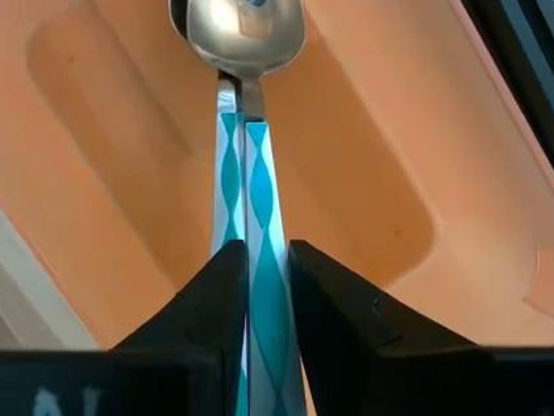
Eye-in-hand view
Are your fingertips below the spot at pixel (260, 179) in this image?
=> yes
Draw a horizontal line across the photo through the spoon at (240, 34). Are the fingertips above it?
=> no
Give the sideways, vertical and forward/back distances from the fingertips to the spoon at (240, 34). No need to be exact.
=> left by 0.01 m, then up by 0.05 m, then forward by 0.04 m
